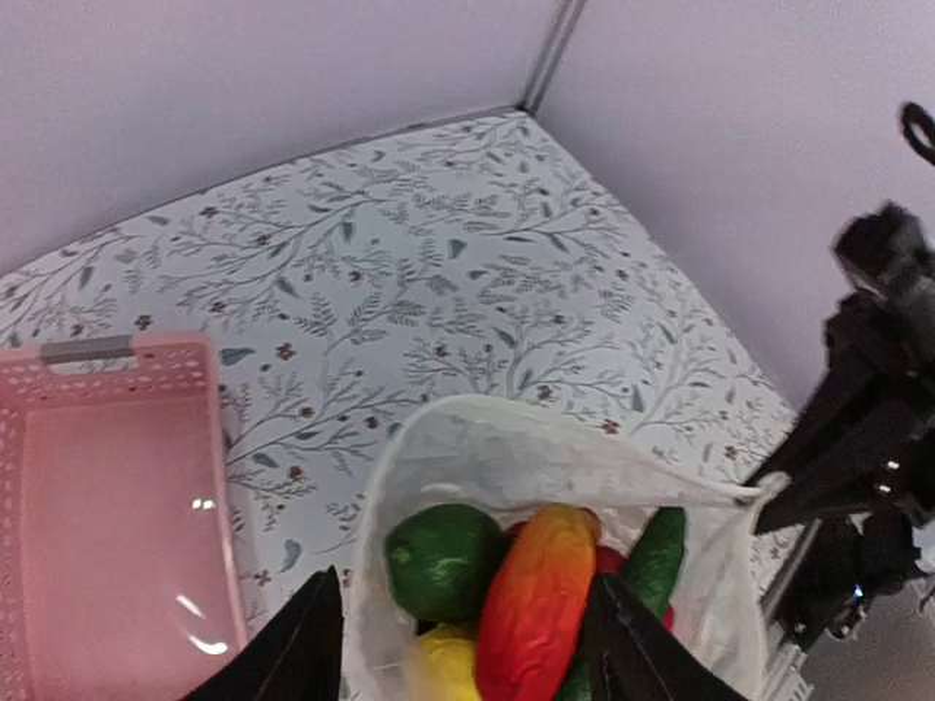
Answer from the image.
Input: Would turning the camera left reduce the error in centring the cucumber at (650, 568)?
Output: no
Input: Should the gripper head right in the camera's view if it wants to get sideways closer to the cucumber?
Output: yes
